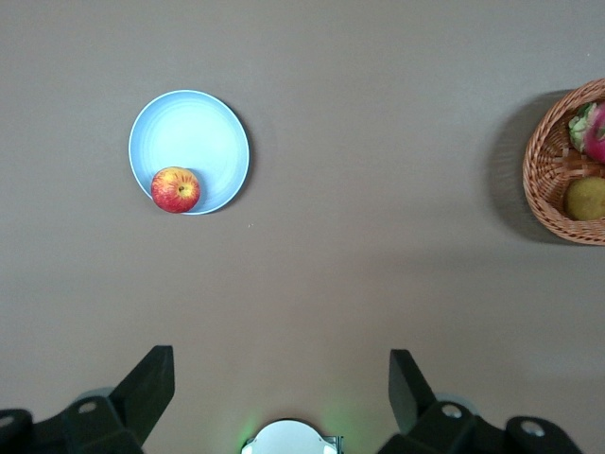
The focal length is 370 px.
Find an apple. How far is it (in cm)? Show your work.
Location: (175, 184)
Edges: (151, 189), (199, 189)
Size in pixels = 199 − 151 = 48 px
Actual size ≈ 7.3 cm
Depth = focal length × actual size / size in pixels = 370 × 7.3 / 48 = 56.3 cm
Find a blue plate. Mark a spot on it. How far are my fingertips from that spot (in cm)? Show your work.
Where the fingertips would meet: pixel (282, 369), depth ≈ 16.4 cm
Blue plate: pixel (185, 130), depth ≈ 60.3 cm
Forward = object depth − fingertip depth = 60.3 − 16.4 = 43.9 cm
Right of the fingertips ≈ -18.8 cm
Down from the fingertips ≈ -22.9 cm
Distance = √(forward² + right² + down²) = √(43.9² + (-18.8)² + (-22.9)²) = 53.0 cm
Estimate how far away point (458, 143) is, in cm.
60.0
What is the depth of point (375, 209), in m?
0.626
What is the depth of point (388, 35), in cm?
57.1
